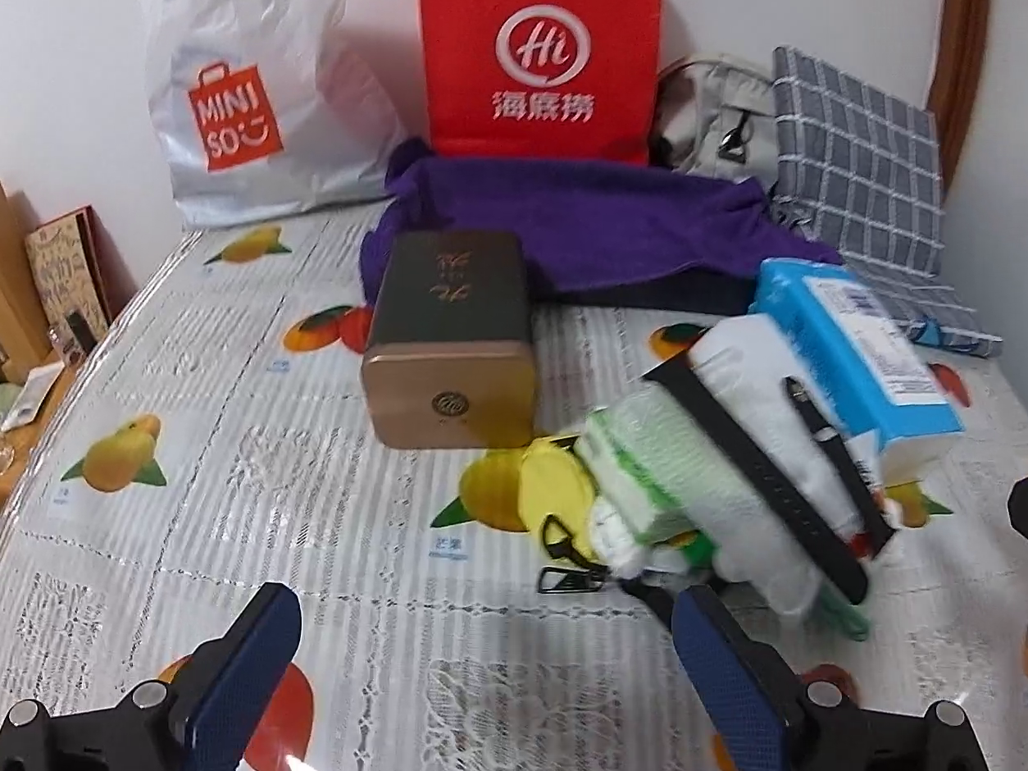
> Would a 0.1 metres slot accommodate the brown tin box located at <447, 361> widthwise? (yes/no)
yes
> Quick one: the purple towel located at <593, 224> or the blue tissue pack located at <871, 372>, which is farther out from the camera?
the purple towel
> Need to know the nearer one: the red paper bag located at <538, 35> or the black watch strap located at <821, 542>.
the black watch strap
